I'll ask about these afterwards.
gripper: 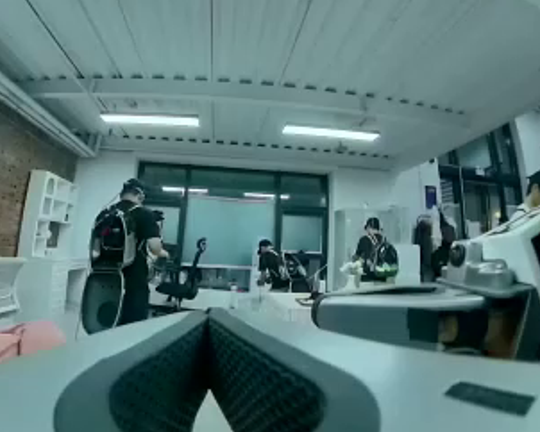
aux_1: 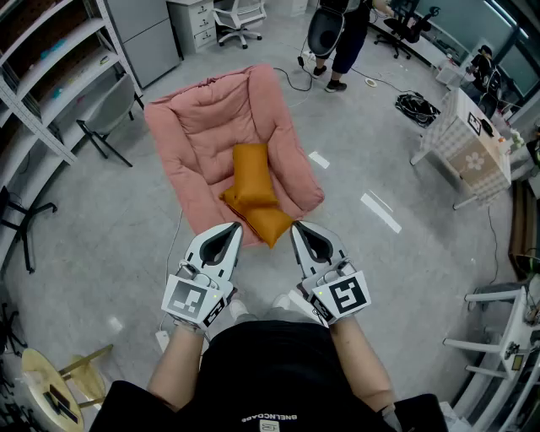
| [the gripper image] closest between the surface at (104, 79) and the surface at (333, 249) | the surface at (104, 79) |
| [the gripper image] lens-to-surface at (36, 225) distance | 8.5 feet |
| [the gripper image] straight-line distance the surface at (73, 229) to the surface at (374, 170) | 17.5 feet |
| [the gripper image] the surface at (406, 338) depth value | 0.5 feet |
